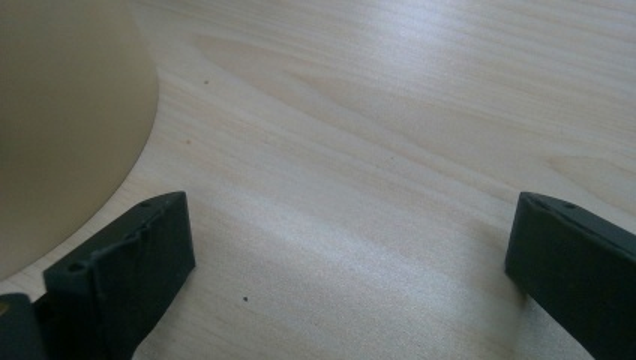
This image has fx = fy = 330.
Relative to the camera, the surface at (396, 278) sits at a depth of 11 cm.
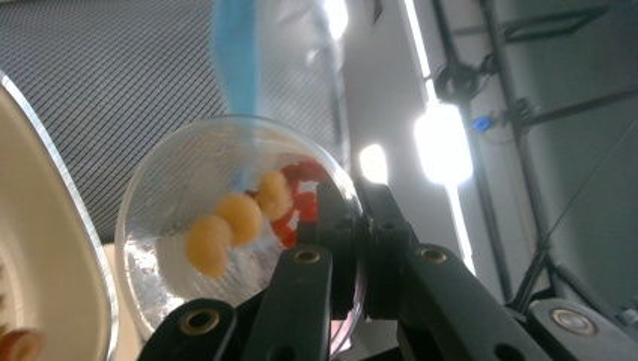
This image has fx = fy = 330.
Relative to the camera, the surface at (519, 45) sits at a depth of 272 cm.
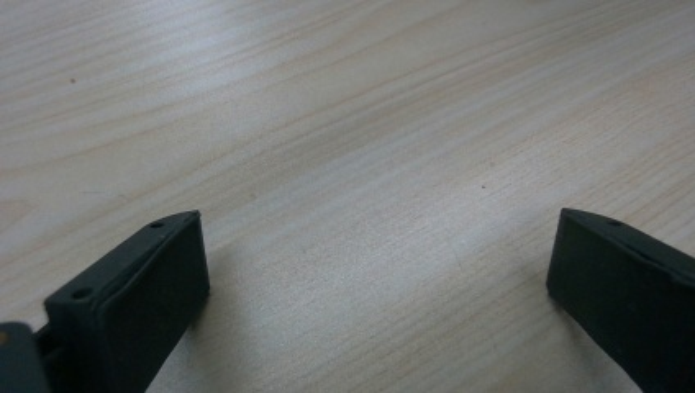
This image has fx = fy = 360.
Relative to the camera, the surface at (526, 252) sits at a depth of 13 cm.
